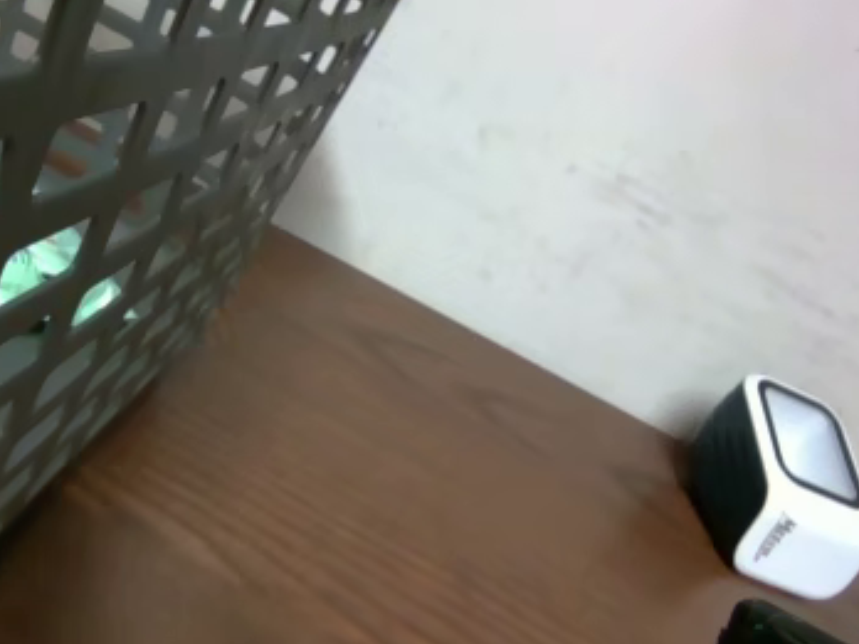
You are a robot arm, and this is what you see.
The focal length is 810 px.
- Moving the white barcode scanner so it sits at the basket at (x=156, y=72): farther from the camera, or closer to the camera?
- Closer
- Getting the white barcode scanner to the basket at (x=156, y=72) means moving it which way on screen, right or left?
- Left
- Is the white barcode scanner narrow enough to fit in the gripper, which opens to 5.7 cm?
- No
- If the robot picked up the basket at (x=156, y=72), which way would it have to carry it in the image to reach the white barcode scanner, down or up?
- Down
